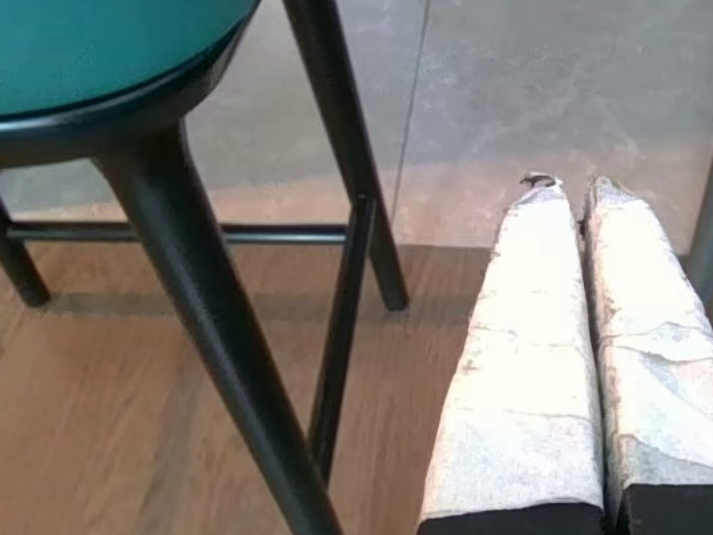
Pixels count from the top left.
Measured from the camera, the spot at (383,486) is 83 centimeters away.
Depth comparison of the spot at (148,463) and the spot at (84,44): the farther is the spot at (148,463).
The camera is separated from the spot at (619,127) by 114 centimeters.
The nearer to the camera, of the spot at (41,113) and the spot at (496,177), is the spot at (41,113).
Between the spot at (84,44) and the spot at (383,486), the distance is 60 centimeters.
